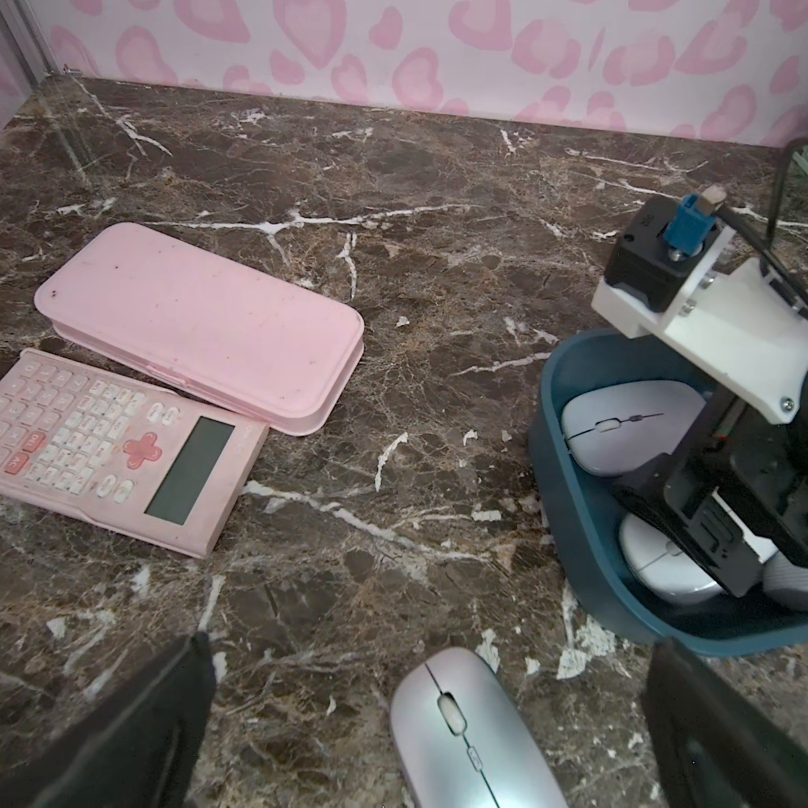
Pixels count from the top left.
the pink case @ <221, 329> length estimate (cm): 20.4
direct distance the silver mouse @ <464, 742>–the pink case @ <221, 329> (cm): 25.1
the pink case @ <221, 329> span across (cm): 9.3
